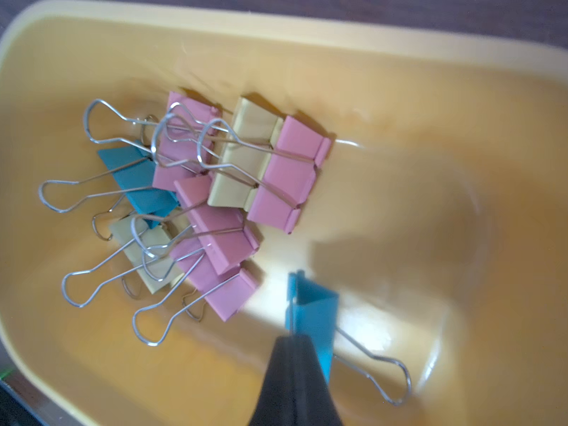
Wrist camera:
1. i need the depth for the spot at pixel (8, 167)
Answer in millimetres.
119
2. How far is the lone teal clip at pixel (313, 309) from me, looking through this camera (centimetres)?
10.3
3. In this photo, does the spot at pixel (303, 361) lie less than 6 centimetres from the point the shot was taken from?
nope
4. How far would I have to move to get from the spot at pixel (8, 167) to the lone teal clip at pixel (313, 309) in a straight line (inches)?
6.5
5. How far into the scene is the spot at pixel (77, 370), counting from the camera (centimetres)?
12.3
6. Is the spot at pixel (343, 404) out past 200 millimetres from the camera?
nope
